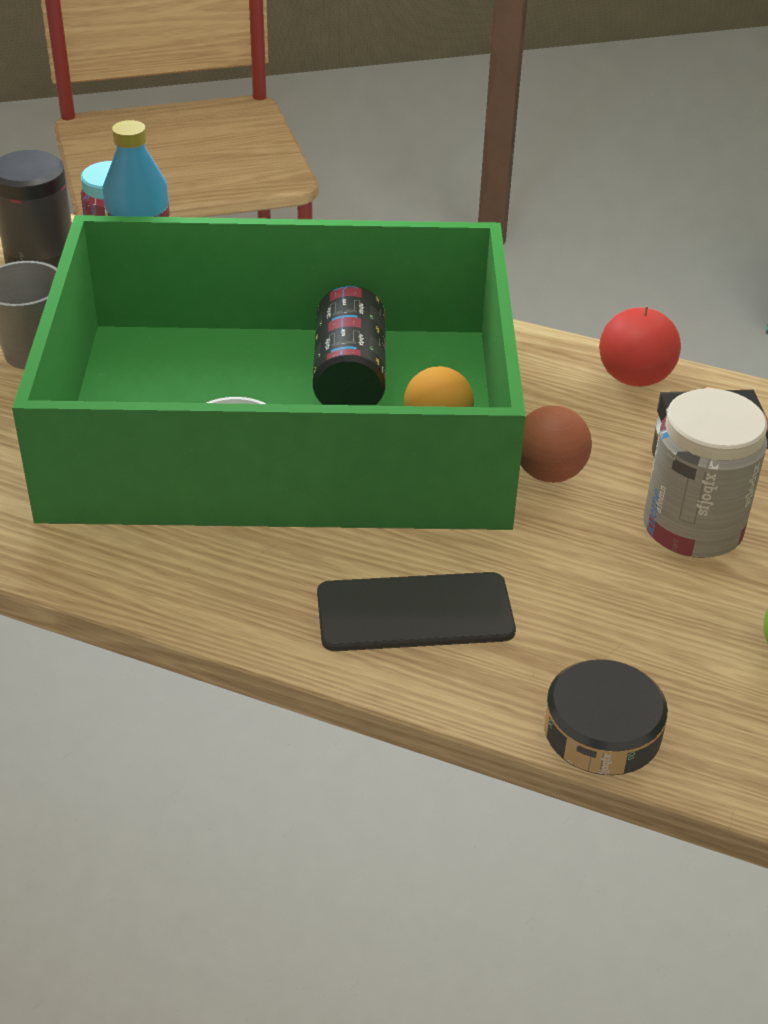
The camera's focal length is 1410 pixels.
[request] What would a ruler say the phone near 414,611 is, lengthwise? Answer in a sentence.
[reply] The real-world length of the phone near 414,611 comes to approximately 149 mm.
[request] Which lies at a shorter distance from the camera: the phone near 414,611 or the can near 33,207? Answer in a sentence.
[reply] In this photo, of the phone near 414,611 and the can near 33,207, the one closer to the camera is the phone.
